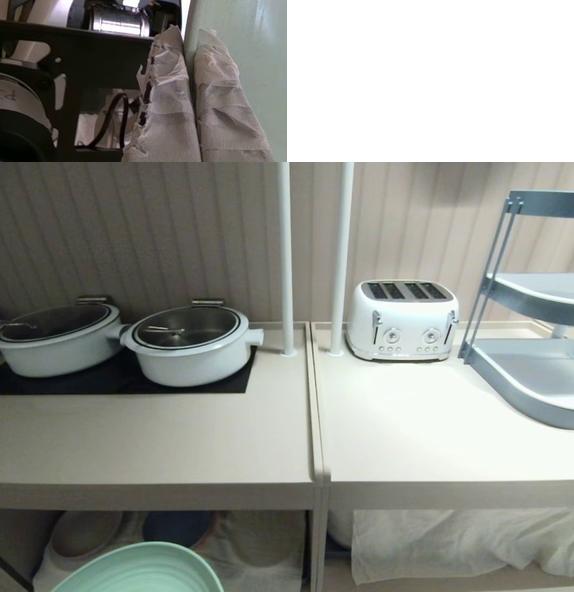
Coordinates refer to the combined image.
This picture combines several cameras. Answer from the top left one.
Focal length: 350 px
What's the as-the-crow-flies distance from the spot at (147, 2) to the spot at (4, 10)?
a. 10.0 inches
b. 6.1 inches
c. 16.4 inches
c.
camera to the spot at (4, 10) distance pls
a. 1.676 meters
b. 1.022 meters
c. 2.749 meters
b.
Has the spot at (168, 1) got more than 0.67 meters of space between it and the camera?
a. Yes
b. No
a.
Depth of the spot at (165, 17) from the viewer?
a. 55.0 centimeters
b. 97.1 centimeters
b.
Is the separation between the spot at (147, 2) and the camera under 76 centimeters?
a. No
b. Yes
a.
